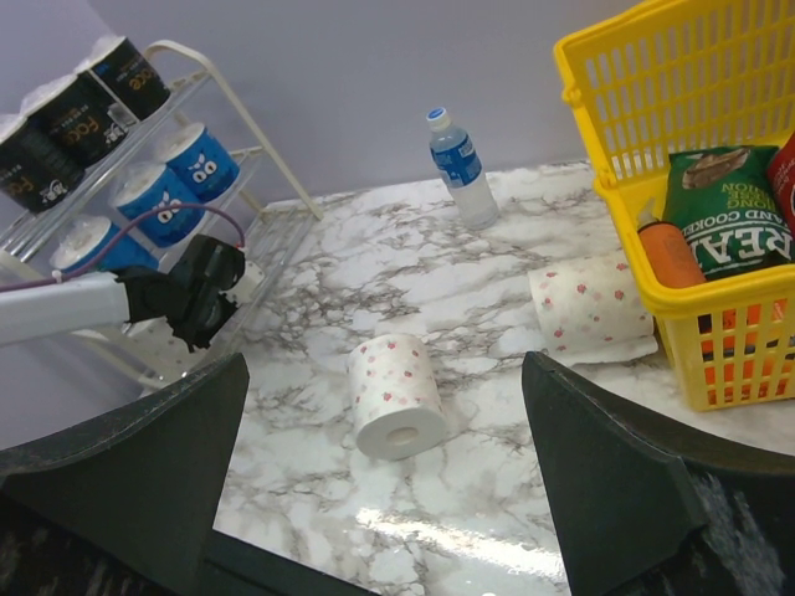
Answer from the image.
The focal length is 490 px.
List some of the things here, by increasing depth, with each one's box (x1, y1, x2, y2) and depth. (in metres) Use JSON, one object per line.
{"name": "paper towel roll", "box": [529, 251, 658, 365], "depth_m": 0.527}
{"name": "orange canister", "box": [637, 199, 707, 288], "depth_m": 0.527}
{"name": "paper towel roll", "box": [348, 334, 446, 459], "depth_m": 0.544}
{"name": "green snack bag", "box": [663, 147, 794, 281], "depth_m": 0.549}
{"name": "yellow plastic basket", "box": [554, 0, 795, 411], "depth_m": 0.627}
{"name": "black cup", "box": [0, 117, 84, 212], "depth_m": 0.669}
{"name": "black cup", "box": [24, 73, 127, 168], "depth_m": 0.707}
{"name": "plastic water bottle", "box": [426, 108, 499, 230], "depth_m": 0.719}
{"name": "black cup", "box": [78, 37, 170, 120], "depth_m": 0.725}
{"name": "blue cup", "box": [50, 216, 158, 273], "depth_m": 0.726}
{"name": "blue cup", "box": [111, 164, 205, 247], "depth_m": 0.757}
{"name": "blue cup", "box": [155, 123, 240, 202], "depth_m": 0.828}

